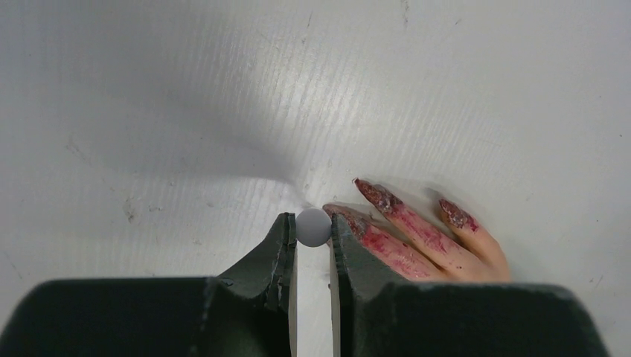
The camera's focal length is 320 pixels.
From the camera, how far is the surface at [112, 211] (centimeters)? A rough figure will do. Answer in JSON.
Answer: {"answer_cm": 16}
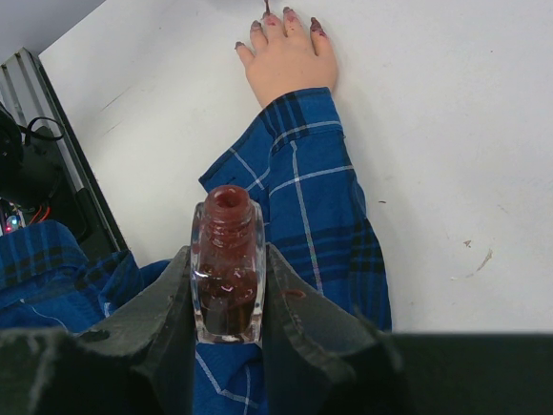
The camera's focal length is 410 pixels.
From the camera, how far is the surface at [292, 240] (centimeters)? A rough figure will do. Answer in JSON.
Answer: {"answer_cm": 30}
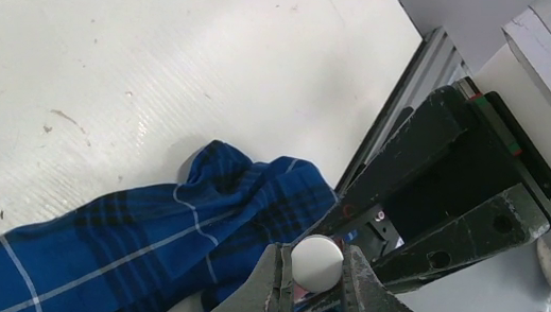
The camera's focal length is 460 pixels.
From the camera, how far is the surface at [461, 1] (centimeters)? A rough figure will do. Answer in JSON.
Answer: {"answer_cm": 72}
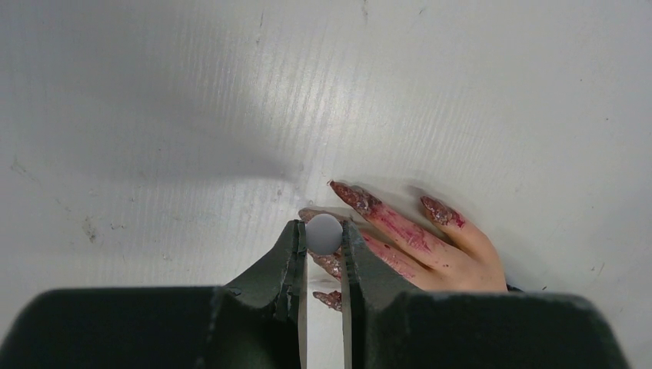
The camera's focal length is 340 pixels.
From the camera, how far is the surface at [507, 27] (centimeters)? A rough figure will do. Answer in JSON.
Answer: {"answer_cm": 19}
